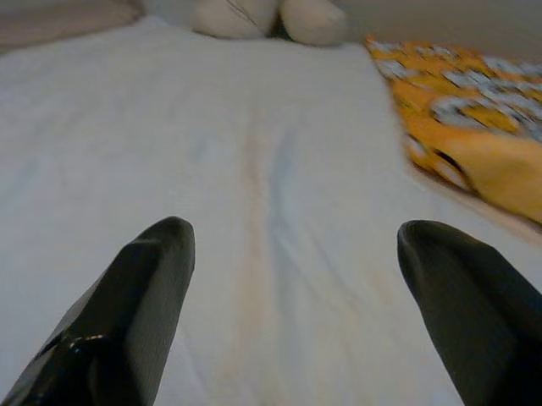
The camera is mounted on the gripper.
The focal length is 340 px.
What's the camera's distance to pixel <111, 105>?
51.4 centimeters.

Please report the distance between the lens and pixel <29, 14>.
83.3 centimeters.

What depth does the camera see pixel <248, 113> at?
52.8 centimeters.

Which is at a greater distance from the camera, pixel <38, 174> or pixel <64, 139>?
Pixel <64, 139>.

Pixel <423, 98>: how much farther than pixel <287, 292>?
37.0 centimeters.

